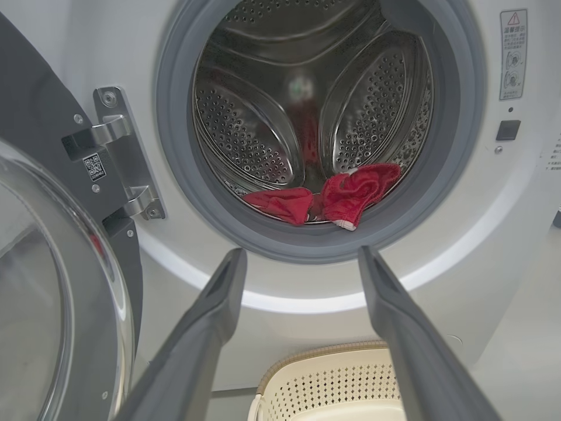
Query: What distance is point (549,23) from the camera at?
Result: roughly 21.4 cm
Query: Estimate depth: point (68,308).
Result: roughly 19.9 cm
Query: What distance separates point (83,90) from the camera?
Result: roughly 24.0 cm
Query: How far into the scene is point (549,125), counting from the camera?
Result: roughly 25.4 cm
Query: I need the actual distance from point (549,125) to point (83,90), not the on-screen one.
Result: roughly 42.2 cm
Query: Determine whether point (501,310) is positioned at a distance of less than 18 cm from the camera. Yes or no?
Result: no
